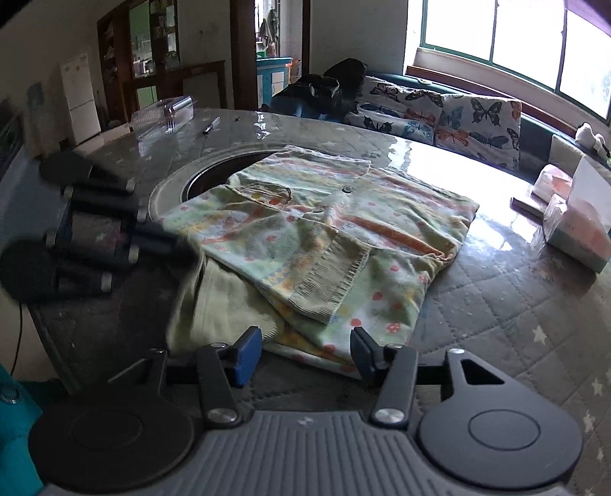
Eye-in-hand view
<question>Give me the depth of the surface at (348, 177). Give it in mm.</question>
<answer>406 millimeters</answer>
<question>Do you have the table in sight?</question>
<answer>yes</answer>
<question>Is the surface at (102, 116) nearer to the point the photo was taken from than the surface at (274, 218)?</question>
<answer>no</answer>
